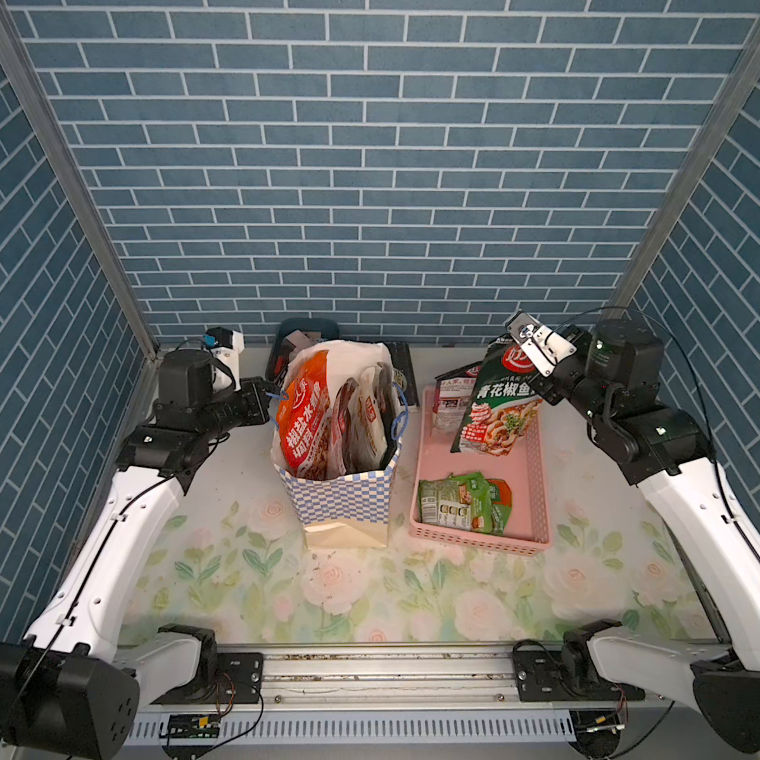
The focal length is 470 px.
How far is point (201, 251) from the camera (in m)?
1.059
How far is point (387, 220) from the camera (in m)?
1.003
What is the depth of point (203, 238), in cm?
102.9
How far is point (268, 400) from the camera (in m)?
0.731
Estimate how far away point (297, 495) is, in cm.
73.8
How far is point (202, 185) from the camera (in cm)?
94.4
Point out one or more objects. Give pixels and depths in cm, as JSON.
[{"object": "green small sachet", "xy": [475, 501], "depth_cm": 90.6}]
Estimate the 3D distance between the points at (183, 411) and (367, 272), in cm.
66.1
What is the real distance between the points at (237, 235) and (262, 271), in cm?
10.5
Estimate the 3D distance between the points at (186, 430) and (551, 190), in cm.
85.2
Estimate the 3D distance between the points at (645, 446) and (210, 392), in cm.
49.3
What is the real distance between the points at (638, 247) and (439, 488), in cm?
70.6
